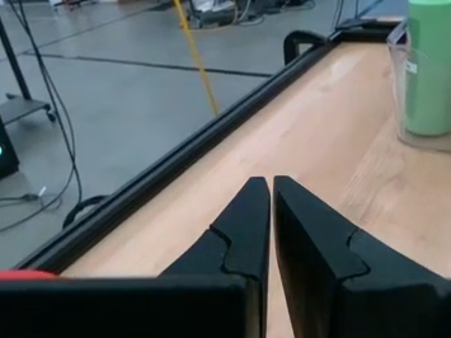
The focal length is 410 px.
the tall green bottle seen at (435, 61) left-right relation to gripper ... right
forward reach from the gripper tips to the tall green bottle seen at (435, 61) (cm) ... 28.9
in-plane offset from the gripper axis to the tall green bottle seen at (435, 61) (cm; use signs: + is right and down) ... [18.5, 2.6]
